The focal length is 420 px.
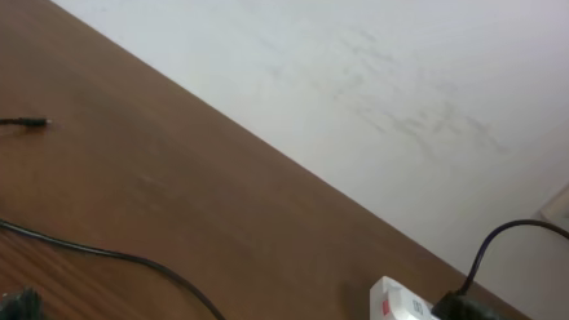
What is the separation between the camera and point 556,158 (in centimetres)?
58.4

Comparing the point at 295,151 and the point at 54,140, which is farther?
the point at 295,151

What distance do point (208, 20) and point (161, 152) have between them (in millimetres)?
233

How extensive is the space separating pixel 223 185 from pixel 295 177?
0.495ft

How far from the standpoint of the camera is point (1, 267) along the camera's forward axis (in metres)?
0.247

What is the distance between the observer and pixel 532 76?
0.553m

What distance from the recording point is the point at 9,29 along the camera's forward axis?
18.85 inches

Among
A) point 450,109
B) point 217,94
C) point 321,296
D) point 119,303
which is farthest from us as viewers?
point 217,94

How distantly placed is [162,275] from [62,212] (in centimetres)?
9.1

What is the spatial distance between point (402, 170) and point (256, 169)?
218 millimetres

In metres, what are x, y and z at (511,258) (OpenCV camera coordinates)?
(0.331, 0.145, 0.644)

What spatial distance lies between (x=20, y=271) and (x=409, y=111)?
49.6cm

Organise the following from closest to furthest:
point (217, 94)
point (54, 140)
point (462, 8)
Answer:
point (54, 140) → point (462, 8) → point (217, 94)

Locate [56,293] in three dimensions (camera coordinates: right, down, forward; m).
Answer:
(-0.146, 0.086, 0.256)

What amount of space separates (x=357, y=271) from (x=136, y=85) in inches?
14.40

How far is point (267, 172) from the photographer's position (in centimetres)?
56.3

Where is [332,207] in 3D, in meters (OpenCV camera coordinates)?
(0.066, 0.065, 0.589)

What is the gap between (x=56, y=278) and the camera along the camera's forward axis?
26.4 centimetres

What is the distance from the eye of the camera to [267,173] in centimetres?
55.9

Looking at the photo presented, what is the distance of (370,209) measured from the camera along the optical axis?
650 mm

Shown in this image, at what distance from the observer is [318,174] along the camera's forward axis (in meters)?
0.642

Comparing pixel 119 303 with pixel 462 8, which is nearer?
pixel 119 303

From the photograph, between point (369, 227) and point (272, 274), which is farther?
point (369, 227)
